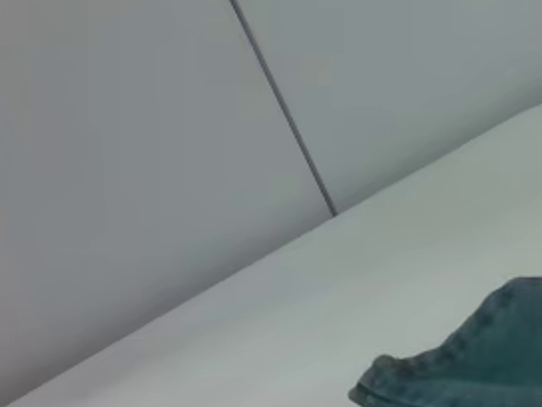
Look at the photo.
Estimate the distance between the camera and the surface at [34, 134]. (in millimetres)
The depth is 845 mm.
Need depth of the surface at [8, 76] from the camera. (in millimetres)
Depth: 833 mm.
Which of these is closer to the viewer: the surface at [533, 2] or the surface at [535, 398]?
The closer one is the surface at [535, 398].
Length of the straight line joining the surface at [381, 204] and the surface at [114, 324] in millimetres?
Estimated: 212 mm.
Where along the depth axis is the surface at [381, 204], counting from the camera in millimetres?
The camera is 882 mm from the surface at [381, 204].
From this vantage point, how far off is the surface at [8, 330] in millimetres?
It's about 866 mm away.
